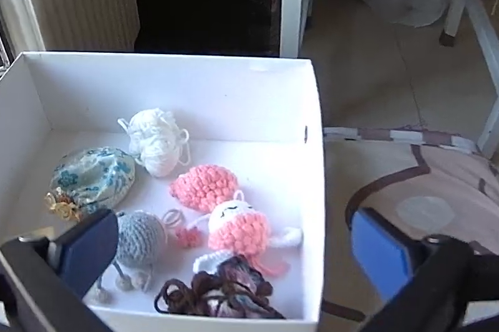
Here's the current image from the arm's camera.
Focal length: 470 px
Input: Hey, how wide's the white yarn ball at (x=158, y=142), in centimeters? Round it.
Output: approximately 6 centimeters
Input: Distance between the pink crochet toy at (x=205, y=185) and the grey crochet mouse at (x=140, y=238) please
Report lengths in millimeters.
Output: approximately 80 millimeters
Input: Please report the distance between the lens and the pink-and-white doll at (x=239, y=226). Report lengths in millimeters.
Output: approximately 374 millimeters
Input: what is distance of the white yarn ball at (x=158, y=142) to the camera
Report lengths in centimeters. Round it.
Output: approximately 46 centimeters
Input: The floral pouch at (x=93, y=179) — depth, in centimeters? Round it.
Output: approximately 45 centimeters
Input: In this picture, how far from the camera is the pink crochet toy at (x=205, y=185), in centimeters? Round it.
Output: approximately 42 centimeters
